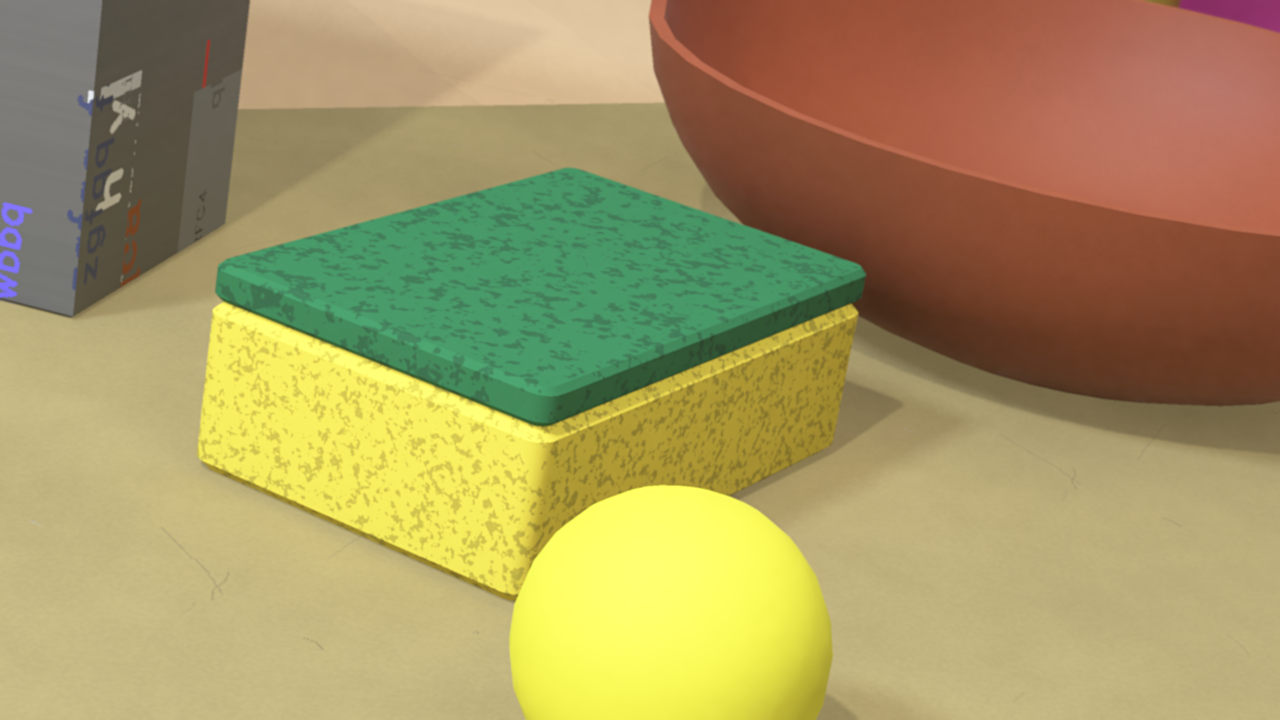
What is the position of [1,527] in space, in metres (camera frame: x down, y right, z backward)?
(0.024, -0.090, -0.379)

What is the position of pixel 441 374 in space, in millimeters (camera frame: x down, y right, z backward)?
(2, -28, -378)

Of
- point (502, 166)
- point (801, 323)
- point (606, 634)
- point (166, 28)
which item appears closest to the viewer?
point (606, 634)

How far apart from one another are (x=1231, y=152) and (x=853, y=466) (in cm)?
18.5

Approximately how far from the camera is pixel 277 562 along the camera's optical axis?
382mm

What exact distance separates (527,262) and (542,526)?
0.185 feet

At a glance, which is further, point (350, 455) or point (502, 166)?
point (502, 166)

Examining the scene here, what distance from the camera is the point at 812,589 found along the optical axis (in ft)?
1.07

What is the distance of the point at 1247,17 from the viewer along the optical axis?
1651 millimetres

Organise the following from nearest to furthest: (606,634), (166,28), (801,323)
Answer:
(606,634) → (801,323) → (166,28)

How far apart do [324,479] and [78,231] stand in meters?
0.09

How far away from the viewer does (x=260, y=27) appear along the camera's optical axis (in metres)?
0.67

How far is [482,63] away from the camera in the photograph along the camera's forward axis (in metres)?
0.67

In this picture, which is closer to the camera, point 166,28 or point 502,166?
point 166,28

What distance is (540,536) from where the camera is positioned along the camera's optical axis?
1.244 feet

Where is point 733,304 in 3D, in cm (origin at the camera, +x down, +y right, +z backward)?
(-0.9, 1.4, -41.7)

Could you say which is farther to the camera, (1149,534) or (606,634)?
(1149,534)

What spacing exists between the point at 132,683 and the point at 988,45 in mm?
323

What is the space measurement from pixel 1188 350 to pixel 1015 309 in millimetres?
30

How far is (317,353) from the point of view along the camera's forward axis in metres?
0.39

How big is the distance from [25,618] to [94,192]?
0.12 metres

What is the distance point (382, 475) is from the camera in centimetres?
38.8

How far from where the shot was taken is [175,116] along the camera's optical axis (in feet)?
1.57
